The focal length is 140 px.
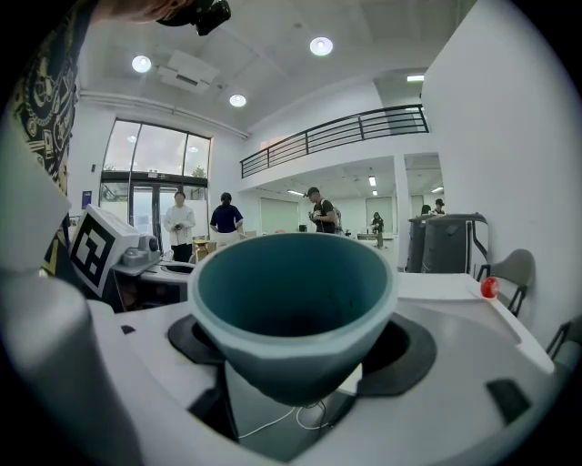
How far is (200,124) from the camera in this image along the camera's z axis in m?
3.694

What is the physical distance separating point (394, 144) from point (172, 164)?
6292 mm

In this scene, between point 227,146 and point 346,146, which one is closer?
point 346,146

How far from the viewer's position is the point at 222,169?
4707mm

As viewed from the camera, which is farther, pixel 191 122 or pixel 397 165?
pixel 191 122

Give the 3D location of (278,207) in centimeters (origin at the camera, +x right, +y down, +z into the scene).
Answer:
(-78.1, -110.5, 699.4)

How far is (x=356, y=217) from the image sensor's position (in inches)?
264.38

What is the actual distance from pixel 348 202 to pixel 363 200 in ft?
2.483

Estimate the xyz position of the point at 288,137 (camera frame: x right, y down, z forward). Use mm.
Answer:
(-163, -2879, 3864)

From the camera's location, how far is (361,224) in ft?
21.669

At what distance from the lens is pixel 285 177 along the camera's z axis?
13.384 ft

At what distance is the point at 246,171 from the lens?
5.188 m

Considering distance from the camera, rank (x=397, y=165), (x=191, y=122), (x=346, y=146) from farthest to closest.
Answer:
(x=191, y=122) → (x=346, y=146) → (x=397, y=165)

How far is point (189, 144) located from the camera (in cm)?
380.7

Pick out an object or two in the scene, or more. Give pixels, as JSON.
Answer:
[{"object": "cup", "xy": [291, 308]}]

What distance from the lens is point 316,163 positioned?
3395 mm

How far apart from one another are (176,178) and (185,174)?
1.299ft

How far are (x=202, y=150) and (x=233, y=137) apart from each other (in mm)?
1424
